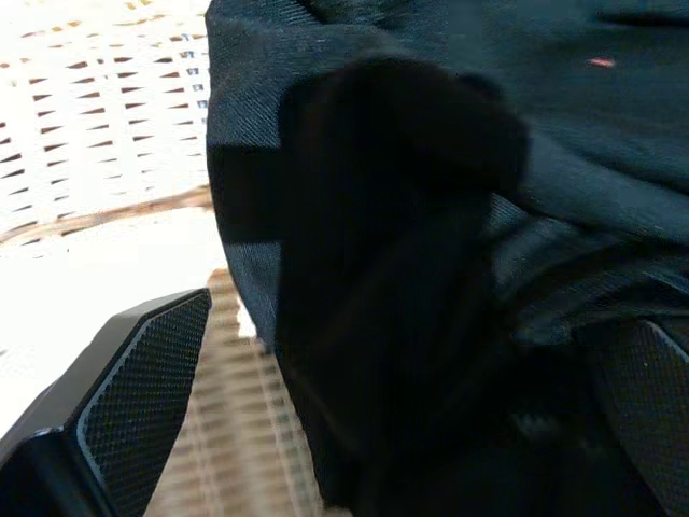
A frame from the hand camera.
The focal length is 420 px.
Looking through the camera, point x=176, y=495 is about 0.127 m away.
Looking through the camera, point x=261, y=441 is about 0.131 m away.
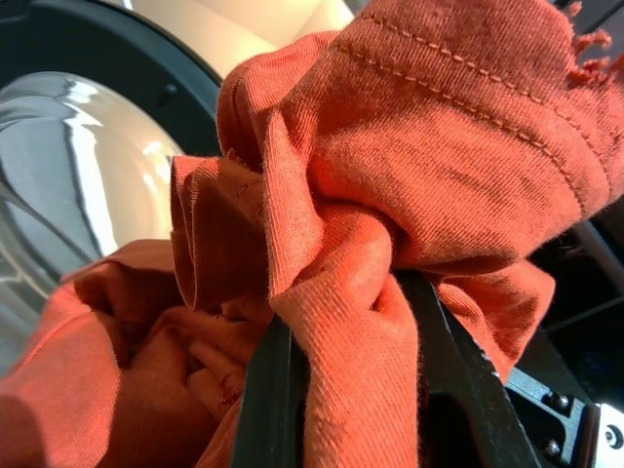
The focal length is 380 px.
Looking through the camera, point x=125, y=70 is about 0.273 m away.
Looking through the camera, point x=198, y=212 is about 0.105 m away.
